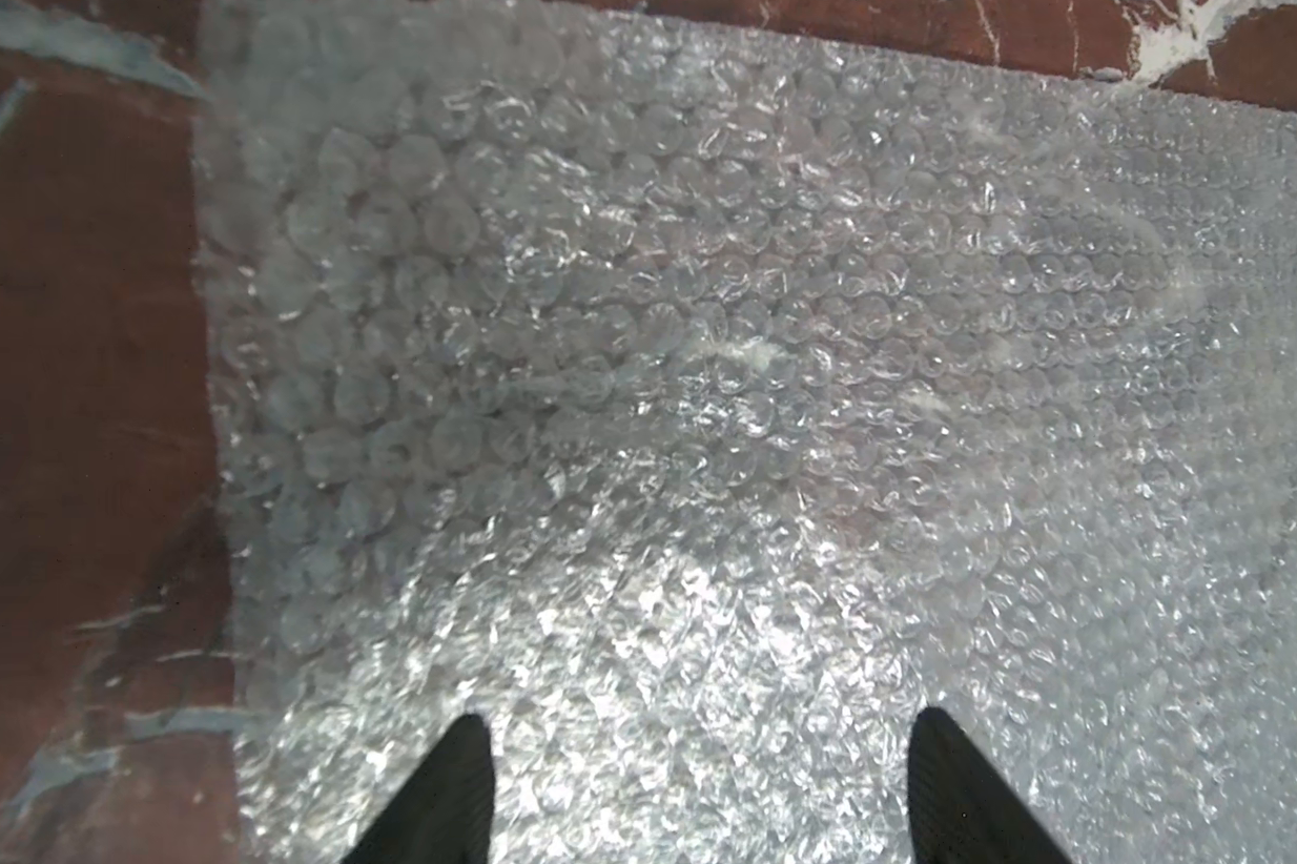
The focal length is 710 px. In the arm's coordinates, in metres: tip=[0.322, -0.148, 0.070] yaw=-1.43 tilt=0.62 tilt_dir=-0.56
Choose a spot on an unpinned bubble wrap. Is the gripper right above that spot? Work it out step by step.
Unpinned bubble wrap: pixel (775, 387)
Where the gripper would land: (586, 601)
Error right in the picture ≈ 0.044 m
Error up in the picture ≈ 0.040 m
Picture right, in the arm's axes = (cos(yaw), sin(yaw)) = (cos(-1.43), sin(-1.43)) = (0.140, -0.990)
Picture up, in the arm's axes = (-sin(yaw), cos(yaw)) = (0.990, 0.140)
Move = error right × picture right + error up × picture up = 0.044 × (0.140, -0.990) + 0.040 × (0.990, 0.140) = (0.046, -0.038) m
New position = tip + move = (0.322, -0.148) + (0.046, -0.038) = (0.368, -0.186) m
Length of the move = √(0.046² + (-0.038)²) = 0.060 m
Lined up (within 0.02 m)? 0.060 ≥ 0.02, so no
